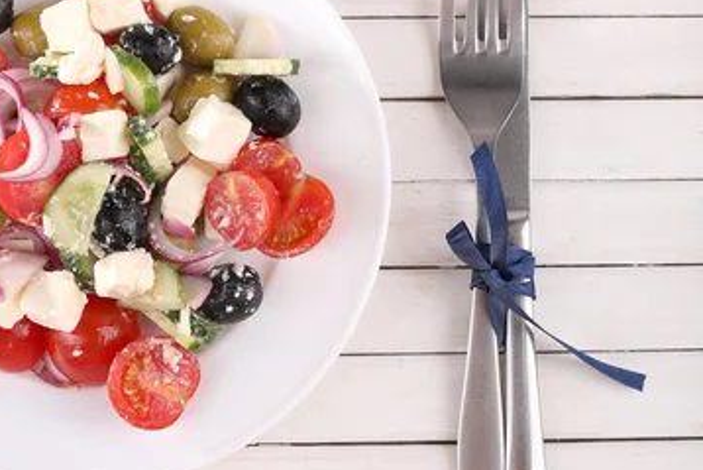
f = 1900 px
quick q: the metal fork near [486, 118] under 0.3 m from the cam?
No

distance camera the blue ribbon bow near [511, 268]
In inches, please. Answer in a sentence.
The blue ribbon bow near [511, 268] lies at roughly 24.6 in from the camera.

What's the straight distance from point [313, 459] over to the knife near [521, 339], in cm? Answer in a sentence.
A string stretched from point [313, 459] to the knife near [521, 339] would measure 8.1 cm.

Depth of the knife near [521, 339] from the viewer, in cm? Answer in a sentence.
The camera sees the knife near [521, 339] at a depth of 62.6 cm.

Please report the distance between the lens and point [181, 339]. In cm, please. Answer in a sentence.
The z-distance from the camera to point [181, 339] is 59.5 cm.

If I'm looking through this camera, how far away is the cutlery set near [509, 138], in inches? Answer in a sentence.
The cutlery set near [509, 138] appears at a camera distance of 25.1 in.

